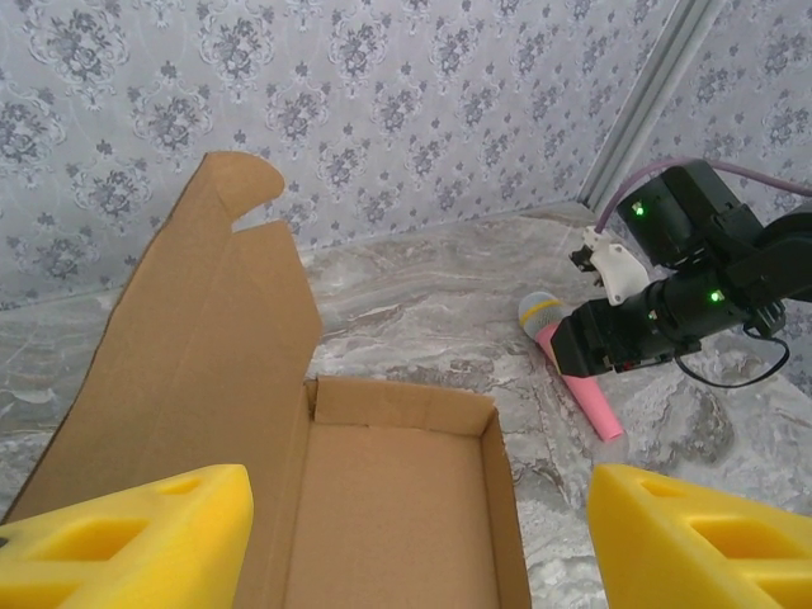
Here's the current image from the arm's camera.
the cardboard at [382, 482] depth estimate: 420 mm
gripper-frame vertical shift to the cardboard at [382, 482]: 245 mm down
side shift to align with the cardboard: 29 mm to the left
